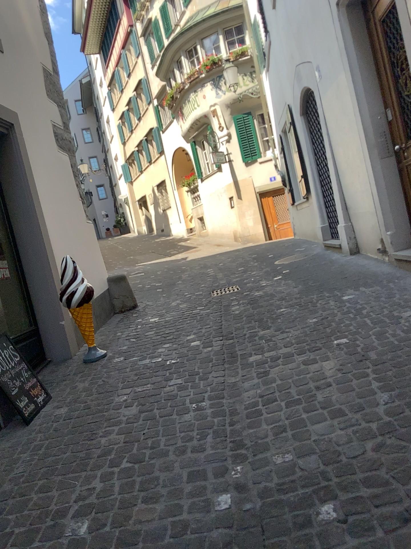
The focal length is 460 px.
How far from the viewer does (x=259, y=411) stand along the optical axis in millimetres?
2508

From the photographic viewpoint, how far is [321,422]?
223cm

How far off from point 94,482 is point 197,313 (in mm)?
2830

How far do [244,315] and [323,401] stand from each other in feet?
6.68

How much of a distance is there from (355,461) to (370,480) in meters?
0.13

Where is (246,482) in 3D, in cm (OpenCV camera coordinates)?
(17, 90, 196)

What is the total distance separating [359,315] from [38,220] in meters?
2.99

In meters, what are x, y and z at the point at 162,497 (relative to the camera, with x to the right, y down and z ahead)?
(-0.19, 0.97, 1.97)

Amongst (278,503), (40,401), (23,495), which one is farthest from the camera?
(40,401)

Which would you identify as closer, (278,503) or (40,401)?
(278,503)

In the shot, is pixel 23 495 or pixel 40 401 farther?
pixel 40 401

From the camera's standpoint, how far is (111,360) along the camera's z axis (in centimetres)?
399

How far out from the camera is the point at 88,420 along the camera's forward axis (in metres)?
2.88

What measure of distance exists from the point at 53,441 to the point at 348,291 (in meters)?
2.85

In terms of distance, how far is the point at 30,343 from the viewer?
447 cm

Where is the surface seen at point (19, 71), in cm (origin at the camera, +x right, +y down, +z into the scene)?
(-196, -211, 478)

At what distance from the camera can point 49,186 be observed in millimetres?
4867

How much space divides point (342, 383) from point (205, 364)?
1.14 m

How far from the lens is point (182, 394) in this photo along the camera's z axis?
295cm

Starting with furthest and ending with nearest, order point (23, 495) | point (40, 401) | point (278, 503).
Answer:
point (40, 401), point (23, 495), point (278, 503)

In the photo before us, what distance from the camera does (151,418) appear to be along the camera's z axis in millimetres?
2715

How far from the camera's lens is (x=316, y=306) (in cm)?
407
